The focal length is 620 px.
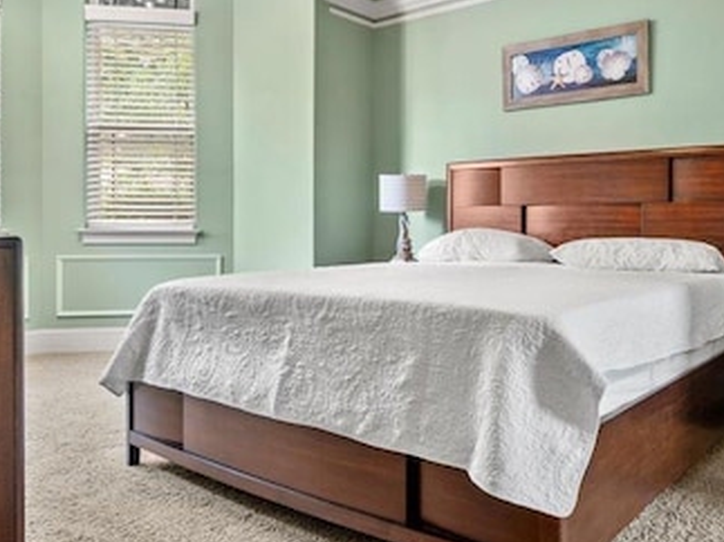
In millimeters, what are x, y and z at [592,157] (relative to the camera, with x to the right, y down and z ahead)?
(1418, -696, 3582)

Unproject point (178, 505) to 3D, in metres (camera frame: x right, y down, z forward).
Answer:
(-0.62, 0.83, 2.44)

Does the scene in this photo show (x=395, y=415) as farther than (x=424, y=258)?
No

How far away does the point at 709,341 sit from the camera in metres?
2.30

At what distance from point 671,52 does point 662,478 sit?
2.53 metres

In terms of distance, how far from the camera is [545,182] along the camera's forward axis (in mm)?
3819

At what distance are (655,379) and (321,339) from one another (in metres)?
1.10

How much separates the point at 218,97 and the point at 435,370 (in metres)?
4.25

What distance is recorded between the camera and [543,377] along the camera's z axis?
1555mm

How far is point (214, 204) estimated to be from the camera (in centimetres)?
544

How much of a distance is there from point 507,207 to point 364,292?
7.38 ft

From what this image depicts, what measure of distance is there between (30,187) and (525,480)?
5.01 meters

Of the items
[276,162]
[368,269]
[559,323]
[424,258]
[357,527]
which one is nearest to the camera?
[559,323]

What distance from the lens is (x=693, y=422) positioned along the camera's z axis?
2244 millimetres

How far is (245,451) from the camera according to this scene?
234 cm

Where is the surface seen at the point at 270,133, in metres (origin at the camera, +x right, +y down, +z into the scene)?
(-0.66, -1.08, 5.05)

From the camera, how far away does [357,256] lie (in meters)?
5.00

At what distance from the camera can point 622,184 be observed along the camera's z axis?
3438 millimetres

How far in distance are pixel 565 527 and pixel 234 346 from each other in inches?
51.6

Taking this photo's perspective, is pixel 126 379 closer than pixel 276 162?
Yes

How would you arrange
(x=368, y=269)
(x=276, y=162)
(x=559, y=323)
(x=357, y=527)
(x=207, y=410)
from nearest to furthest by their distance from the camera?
1. (x=559, y=323)
2. (x=357, y=527)
3. (x=207, y=410)
4. (x=368, y=269)
5. (x=276, y=162)

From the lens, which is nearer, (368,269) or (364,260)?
(368,269)

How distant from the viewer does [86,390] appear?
13.9 ft
